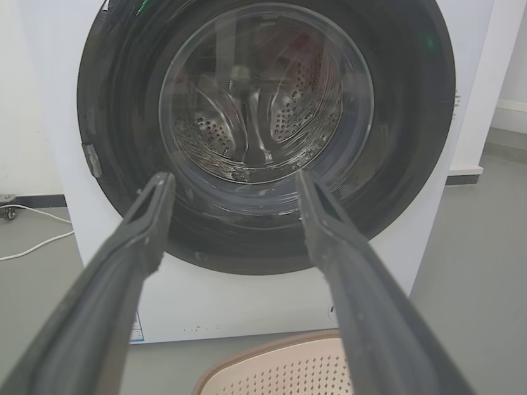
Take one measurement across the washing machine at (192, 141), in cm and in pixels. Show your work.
Actual size ≈ 59.2 cm
Edges: (49, 141), (455, 141)
Apparent size = 455 - 49 = 406 px
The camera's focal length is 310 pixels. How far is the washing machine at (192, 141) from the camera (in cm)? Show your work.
Distance = focal length * actual size / apparent size = 310 * 59.2 / 406 = 45.2 cm
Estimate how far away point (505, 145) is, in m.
1.568
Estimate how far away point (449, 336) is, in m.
0.644
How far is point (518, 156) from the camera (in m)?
1.446
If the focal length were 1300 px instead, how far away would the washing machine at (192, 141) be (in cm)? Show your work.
Distance = focal length * actual size / apparent size = 1300 * 59.2 / 406 = 189.6 cm
